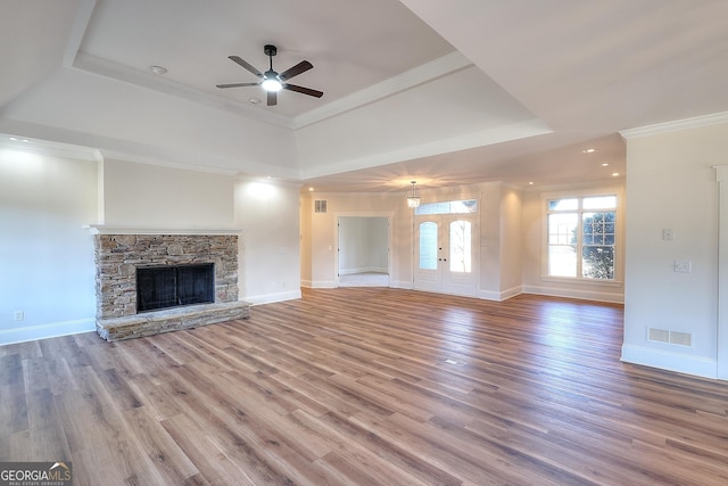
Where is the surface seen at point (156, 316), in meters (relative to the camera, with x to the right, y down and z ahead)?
(-3.28, 1.17, 5.25)

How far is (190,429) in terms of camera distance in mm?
2549

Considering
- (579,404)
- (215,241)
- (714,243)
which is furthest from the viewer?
(215,241)

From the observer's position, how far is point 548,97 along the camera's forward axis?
117 inches

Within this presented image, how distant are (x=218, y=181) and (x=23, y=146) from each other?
2644mm

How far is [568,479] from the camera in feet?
6.61

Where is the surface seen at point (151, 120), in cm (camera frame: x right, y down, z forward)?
(-305, -177, 479)

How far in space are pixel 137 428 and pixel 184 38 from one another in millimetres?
3615

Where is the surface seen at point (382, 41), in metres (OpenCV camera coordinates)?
(0.19, -2.08, 3.44)

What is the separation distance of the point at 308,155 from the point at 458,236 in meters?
4.29

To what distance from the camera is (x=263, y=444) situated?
7.79ft

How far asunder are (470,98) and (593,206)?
549cm

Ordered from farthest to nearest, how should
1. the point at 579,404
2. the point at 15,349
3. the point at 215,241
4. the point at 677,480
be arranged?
the point at 215,241 → the point at 15,349 → the point at 579,404 → the point at 677,480

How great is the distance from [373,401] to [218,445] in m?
1.28

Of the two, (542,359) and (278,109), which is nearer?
(542,359)

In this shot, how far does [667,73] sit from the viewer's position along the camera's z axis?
8.32 ft

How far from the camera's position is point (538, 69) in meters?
2.49

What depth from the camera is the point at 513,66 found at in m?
2.45

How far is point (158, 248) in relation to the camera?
5.63 metres

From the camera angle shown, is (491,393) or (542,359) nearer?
(491,393)

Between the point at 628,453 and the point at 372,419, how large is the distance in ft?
5.84

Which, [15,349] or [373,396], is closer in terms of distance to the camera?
[373,396]

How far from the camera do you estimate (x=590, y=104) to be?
10.2 ft
